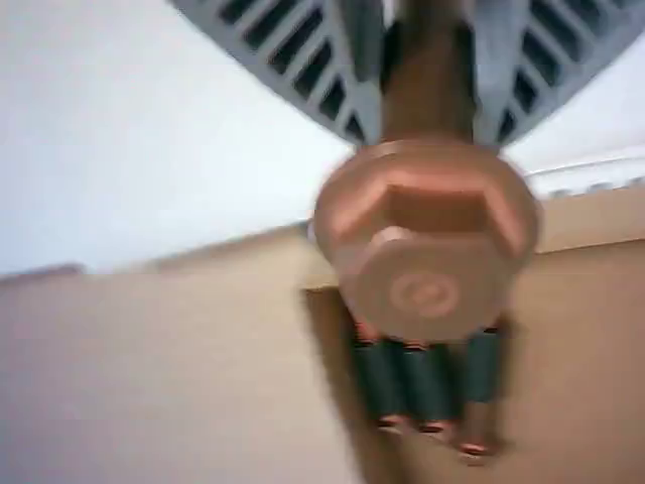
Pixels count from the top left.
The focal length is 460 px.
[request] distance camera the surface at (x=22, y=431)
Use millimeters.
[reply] Close to 290 mm.
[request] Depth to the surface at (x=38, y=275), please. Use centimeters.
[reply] About 31.7 cm from the camera.
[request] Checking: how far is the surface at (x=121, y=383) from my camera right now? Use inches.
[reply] 12.1 in from the camera.
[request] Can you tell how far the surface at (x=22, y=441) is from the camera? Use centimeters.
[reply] Roughly 28.8 cm from the viewpoint.
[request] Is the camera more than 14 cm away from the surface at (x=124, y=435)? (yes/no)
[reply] Yes.
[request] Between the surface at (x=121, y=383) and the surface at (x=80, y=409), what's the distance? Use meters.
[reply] ~0.029 m
